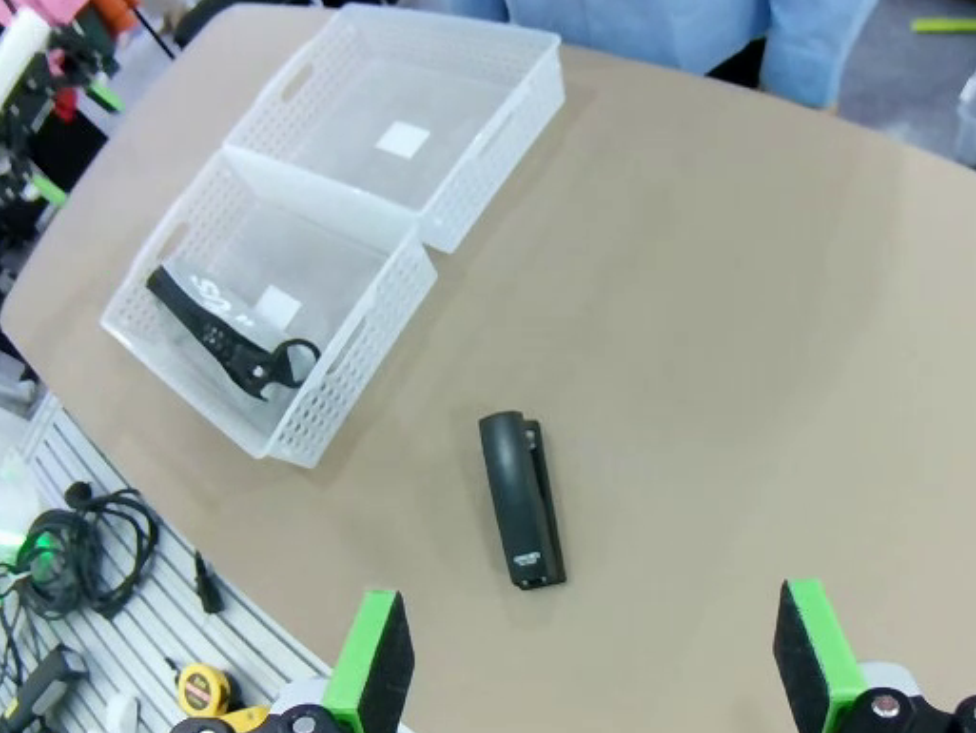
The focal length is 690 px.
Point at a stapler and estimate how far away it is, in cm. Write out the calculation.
Pixel: (518, 501)
Endpoints: (507, 412), (537, 587)
Size in pixels = sqrt((537 - 507)^2 + (587 - 412)^2) = 178 px
Real size ≈ 11.6 cm
Depth = focal length * real size / size in pixels = 690 * 11.6 / 178 = 45.0 cm
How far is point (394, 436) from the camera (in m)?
0.53
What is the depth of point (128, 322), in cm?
57.6
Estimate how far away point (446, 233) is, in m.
0.55
